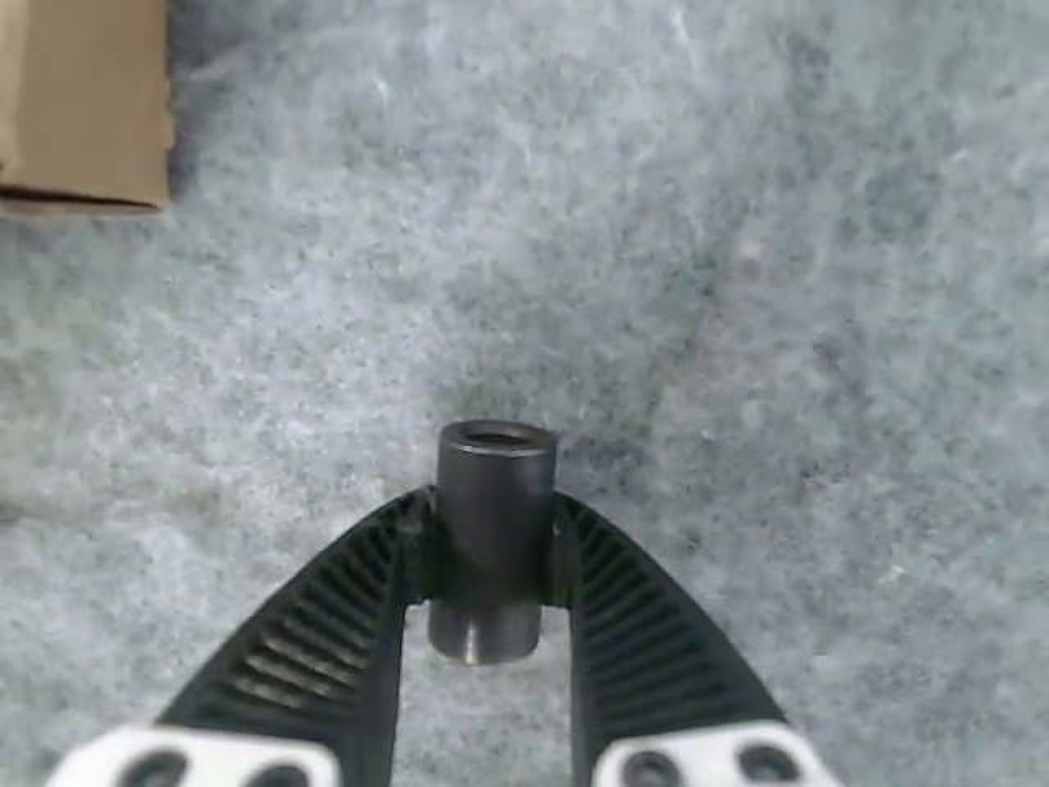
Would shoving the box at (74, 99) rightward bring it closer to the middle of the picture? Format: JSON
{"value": "yes"}

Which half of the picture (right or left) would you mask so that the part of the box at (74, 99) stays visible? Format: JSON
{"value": "right"}

